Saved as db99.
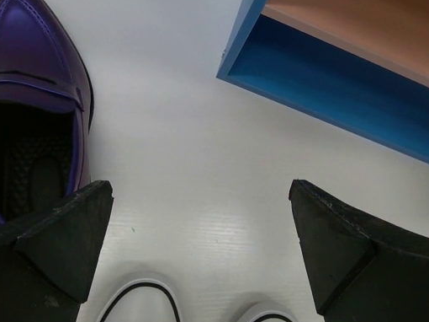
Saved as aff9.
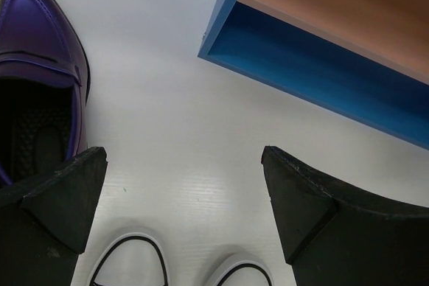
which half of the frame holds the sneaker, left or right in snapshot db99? left
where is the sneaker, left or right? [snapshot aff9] left
